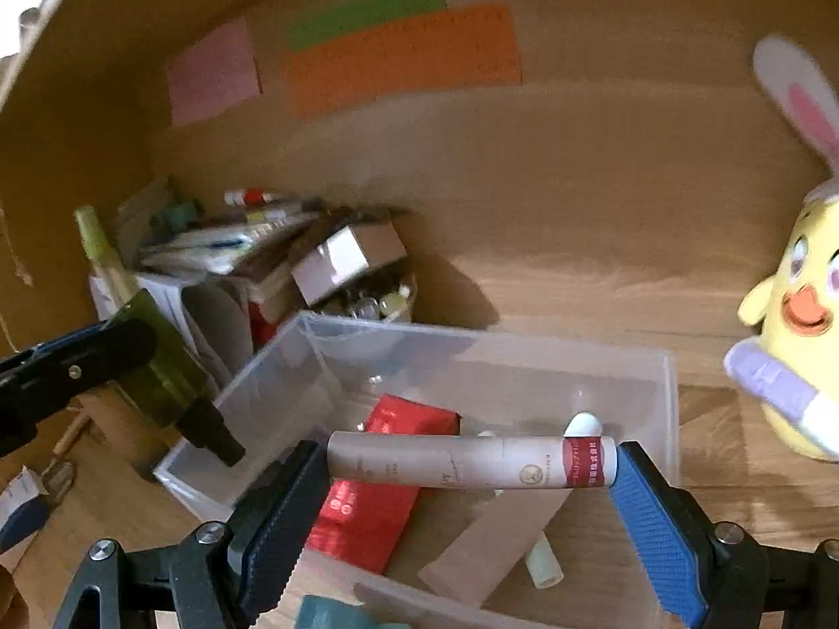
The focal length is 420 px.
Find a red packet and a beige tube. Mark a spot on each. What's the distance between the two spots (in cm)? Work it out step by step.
Red packet: at (359, 527), depth ≈ 20.0 cm
Beige tube: at (412, 459), depth ≈ 11.2 cm
Offset in the image plane ≈ 7.9 cm
Depth offset = 20.0 - 11.2 = 8.8 cm
Total distance = sqrt(offset in the image plane^2 + depth offset^2) = sqrt(7.9^2 + 8.8^2) = 11.8 cm
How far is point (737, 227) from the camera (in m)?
0.248
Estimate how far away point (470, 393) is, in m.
0.274
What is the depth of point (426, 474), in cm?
11.1
